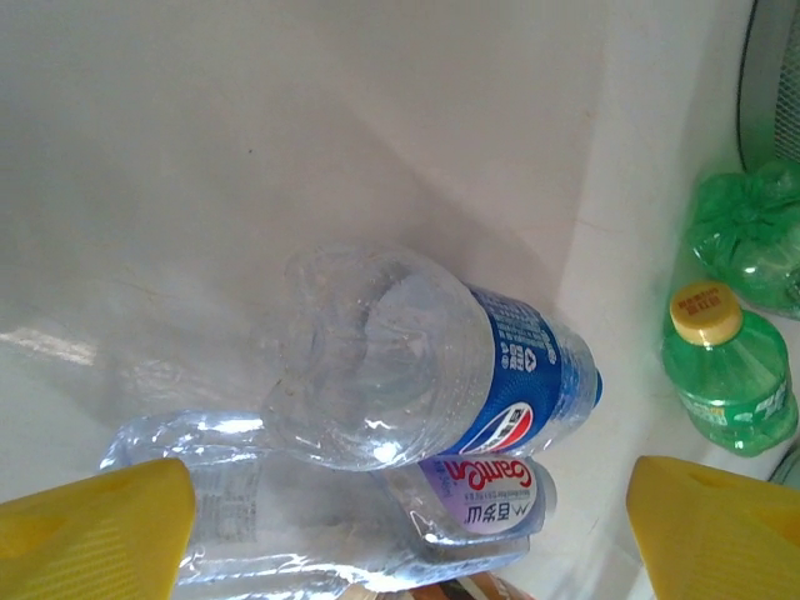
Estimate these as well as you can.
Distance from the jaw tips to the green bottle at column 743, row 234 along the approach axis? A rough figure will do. around 155 millimeters
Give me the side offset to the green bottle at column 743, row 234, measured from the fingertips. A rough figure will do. right 161 millimeters
